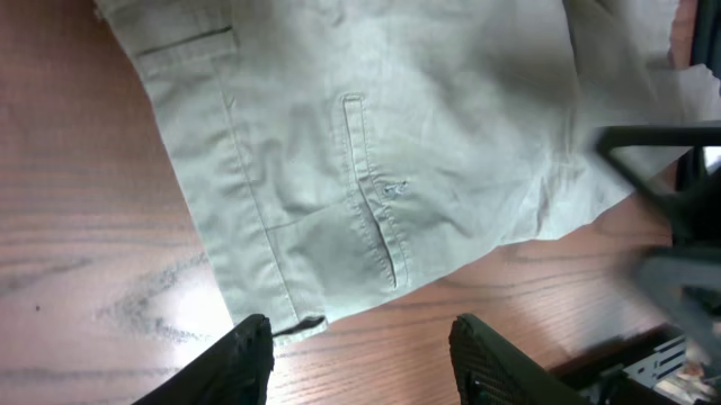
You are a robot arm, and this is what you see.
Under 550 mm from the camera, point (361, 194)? Yes
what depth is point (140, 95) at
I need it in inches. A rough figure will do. Around 8 in
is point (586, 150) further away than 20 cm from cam Yes
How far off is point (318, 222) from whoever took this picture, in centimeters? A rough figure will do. Around 24 cm
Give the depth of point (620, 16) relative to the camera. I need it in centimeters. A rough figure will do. Around 33 cm
